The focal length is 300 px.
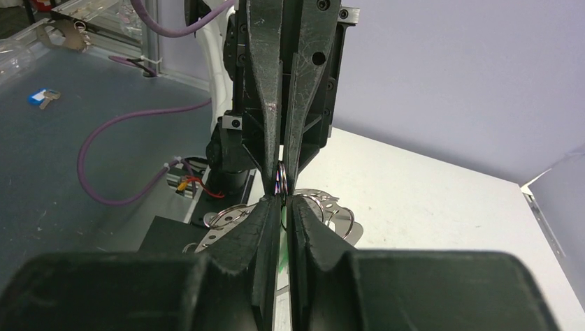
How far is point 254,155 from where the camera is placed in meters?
0.188

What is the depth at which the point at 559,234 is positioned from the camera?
0.744 metres

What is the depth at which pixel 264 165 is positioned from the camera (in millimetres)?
147

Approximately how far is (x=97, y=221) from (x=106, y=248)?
5.0cm

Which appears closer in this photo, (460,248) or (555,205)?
(460,248)

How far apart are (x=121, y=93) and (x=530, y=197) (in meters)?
1.056

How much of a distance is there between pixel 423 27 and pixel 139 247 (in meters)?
0.634

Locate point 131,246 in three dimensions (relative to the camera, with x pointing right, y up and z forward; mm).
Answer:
(-235, -117, 436)

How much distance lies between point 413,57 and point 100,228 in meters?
0.653

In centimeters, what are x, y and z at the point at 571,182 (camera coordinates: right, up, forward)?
(68.7, -4.2, 74.6)

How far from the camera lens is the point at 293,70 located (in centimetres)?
16.9

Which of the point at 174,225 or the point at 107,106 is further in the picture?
the point at 107,106

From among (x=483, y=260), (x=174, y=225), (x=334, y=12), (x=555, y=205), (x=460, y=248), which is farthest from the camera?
(x=555, y=205)

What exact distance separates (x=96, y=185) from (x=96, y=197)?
0.029 m

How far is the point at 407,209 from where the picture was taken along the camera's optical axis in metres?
0.651

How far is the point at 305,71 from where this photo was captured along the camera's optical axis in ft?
0.549

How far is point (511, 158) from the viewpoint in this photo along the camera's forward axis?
798 mm

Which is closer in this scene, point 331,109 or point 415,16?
point 331,109

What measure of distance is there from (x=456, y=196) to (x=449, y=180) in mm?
50

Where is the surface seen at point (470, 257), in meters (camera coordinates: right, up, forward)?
(0.020, -0.010, 0.034)

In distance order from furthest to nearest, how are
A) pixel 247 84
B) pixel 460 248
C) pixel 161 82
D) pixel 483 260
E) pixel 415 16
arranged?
pixel 161 82 > pixel 460 248 > pixel 415 16 > pixel 247 84 > pixel 483 260

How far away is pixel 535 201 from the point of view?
2.696 ft

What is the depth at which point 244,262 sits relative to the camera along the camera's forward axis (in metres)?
0.070
